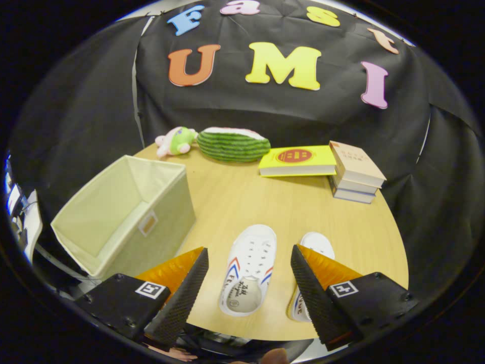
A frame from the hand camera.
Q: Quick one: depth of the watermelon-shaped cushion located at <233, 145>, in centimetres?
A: 56.4 centimetres
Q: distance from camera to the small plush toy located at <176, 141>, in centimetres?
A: 60.2 centimetres
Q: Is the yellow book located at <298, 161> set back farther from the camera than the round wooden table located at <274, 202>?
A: Yep
